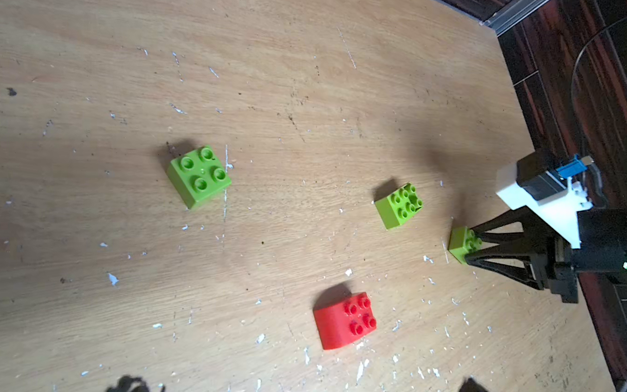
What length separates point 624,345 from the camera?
1.929 ft

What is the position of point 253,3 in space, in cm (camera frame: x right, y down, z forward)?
(-6.2, -18.1, 33.0)

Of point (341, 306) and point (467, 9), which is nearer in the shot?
point (341, 306)

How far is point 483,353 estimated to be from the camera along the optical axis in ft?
1.237

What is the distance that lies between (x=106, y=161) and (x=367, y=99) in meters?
0.290

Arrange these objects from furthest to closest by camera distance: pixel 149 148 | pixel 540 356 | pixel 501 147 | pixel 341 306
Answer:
1. pixel 501 147
2. pixel 540 356
3. pixel 341 306
4. pixel 149 148

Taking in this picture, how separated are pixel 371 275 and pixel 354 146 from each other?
133mm

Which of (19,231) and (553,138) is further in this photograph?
(553,138)

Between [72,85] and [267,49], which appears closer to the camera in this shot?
[72,85]

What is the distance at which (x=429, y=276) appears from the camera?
1.186 feet

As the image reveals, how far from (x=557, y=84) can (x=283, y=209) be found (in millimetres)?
683

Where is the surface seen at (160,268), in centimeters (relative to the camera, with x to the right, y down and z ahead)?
(-10.4, 4.7, 20.5)

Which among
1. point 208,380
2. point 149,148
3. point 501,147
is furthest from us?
point 501,147

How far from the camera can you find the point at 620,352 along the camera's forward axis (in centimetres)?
59.2

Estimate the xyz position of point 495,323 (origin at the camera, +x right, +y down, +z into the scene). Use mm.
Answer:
(239, 159, 411)

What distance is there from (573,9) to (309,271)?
0.739 metres

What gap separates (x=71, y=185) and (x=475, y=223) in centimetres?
46.2

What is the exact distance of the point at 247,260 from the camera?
0.795 feet

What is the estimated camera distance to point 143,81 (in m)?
0.238

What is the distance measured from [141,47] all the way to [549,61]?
760mm

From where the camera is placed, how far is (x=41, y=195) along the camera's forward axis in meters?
0.181

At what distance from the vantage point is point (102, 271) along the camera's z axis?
186mm

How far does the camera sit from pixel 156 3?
10.47 inches
